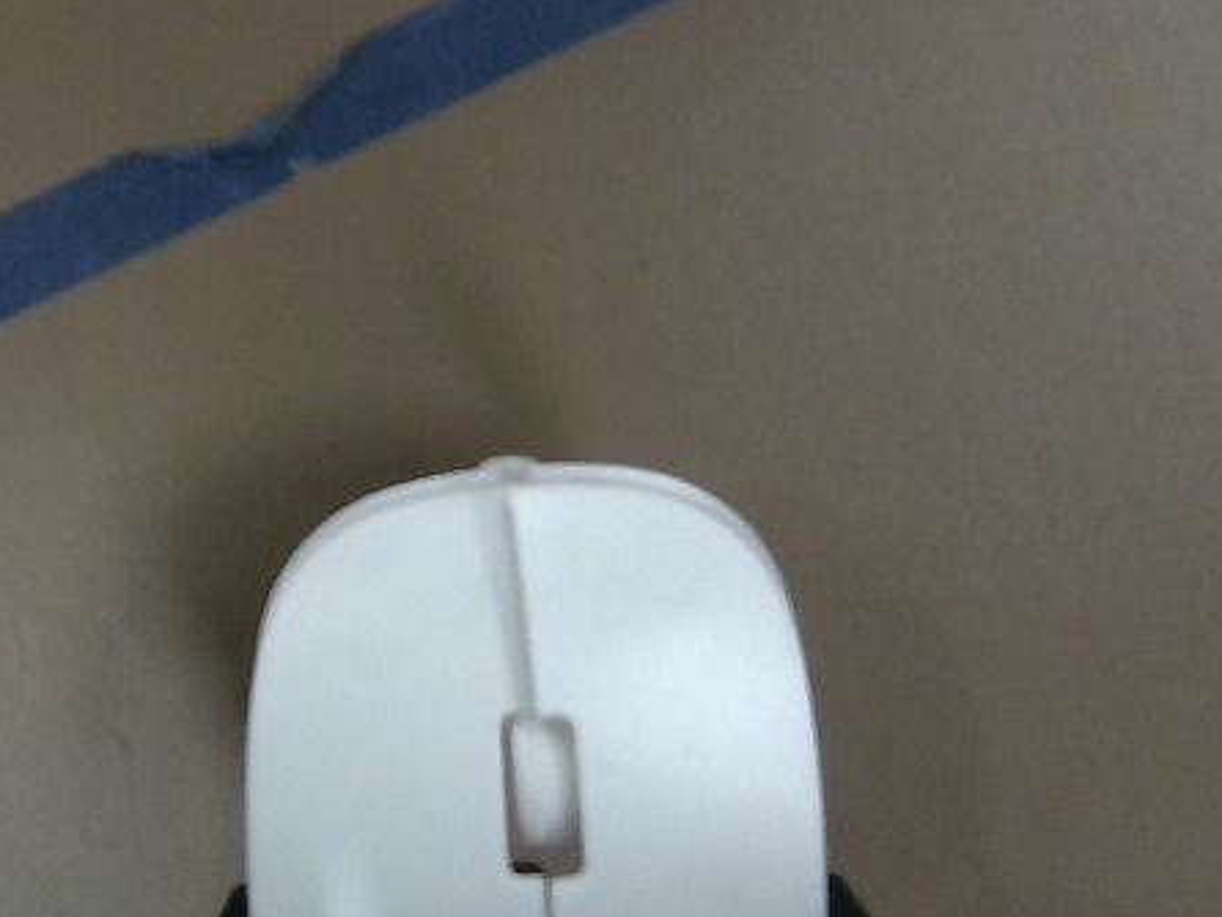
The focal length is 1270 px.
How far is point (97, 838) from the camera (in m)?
0.152
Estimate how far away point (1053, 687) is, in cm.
15.6
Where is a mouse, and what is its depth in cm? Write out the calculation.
Location: (536, 863)
Edges: (248, 798), (819, 798)
Size in pixels = 819 - 248 = 571 px
Actual size ≈ 6.1 cm
Distance from the camera = focal length * actual size / size in pixels = 1270 * 6.1 / 571 = 13.6 cm
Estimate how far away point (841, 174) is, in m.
0.138
